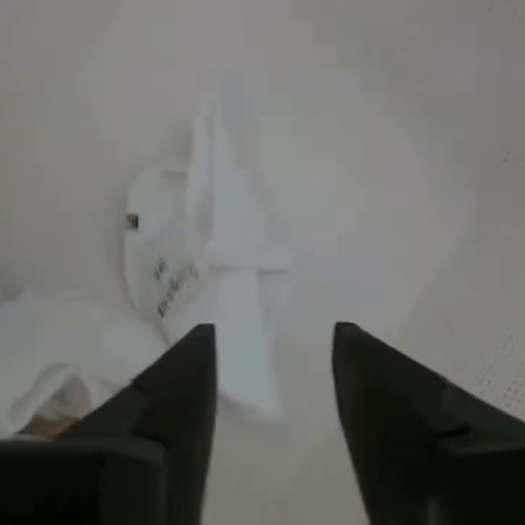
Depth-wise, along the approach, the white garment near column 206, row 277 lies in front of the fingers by 15.1 cm.
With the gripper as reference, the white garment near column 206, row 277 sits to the left.
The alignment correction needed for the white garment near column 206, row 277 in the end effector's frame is 2.4 cm left and 4.4 cm down.
